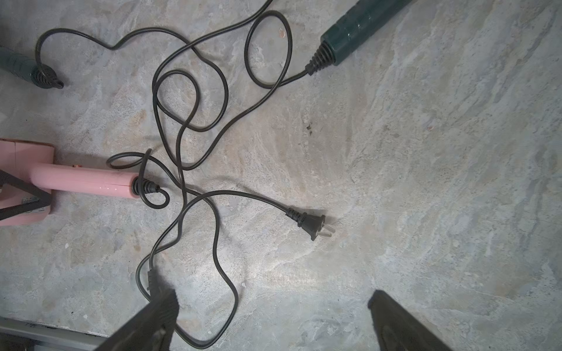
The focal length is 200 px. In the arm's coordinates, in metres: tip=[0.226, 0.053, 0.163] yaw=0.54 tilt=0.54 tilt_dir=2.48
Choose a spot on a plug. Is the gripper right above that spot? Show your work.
Plug: pixel (313, 224)
Where the gripper would land: (299, 234)
Error right in the image ≈ 0.018 m
Error up in the image ≈ 0.014 m
Image right, in the arm's axes = (cos(yaw), sin(yaw)) = (cos(0.54), sin(0.54)) = (0.858, 0.514)
Image up, in the arm's axes = (-sin(yaw), cos(yaw)) = (-0.514, 0.858)
Move = error right · image right + error up · image up = 0.018 · (0.858, 0.514) + 0.014 · (-0.514, 0.858) = (0.008, 0.021) m
Goal = tip + move = (0.226, 0.053) + (0.008, 0.021) = (0.234, 0.074) m
Length of the move = √(0.008² + 0.021²) = 0.022 m
Lined up (within 0.02 m)? 0.022 ≥ 0.02, so no
